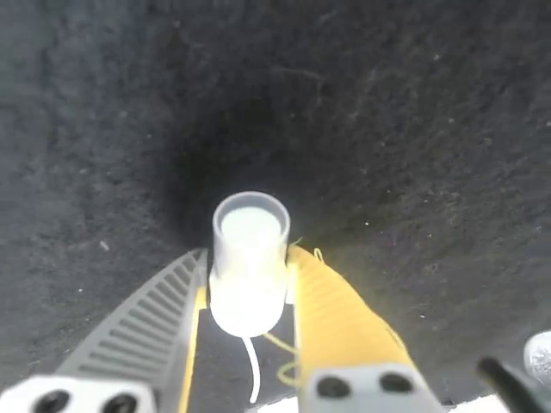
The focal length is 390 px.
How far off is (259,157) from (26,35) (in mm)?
53

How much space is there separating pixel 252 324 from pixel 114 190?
0.059 m

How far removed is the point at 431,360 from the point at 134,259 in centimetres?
17.7

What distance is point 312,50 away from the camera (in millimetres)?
79

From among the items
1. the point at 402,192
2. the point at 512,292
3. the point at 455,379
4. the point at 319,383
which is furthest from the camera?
the point at 455,379

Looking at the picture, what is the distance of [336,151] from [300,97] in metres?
0.019

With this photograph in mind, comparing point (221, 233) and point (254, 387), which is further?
point (254, 387)

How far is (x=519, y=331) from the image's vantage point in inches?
7.98

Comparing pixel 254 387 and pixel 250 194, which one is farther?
pixel 254 387

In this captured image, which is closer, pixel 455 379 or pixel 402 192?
pixel 402 192

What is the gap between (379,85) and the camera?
8.6 centimetres

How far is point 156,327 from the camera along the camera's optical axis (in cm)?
9.1

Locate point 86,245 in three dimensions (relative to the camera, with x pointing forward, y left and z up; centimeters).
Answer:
(11.2, 5.2, -1.3)

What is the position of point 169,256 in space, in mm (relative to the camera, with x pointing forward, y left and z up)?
(121, 30, -17)

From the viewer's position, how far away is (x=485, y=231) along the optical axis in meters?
0.132

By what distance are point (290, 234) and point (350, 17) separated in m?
0.065

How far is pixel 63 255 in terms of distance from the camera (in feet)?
0.375

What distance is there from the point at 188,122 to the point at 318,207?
0.046 meters

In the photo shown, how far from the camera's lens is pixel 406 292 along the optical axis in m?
0.156

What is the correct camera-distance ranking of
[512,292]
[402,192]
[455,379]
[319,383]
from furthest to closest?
[455,379] → [512,292] → [402,192] → [319,383]

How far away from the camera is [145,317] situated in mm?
93

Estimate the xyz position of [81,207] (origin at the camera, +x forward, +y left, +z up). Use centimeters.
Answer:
(10.2, 4.8, -0.2)

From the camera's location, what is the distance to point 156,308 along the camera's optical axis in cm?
9.7
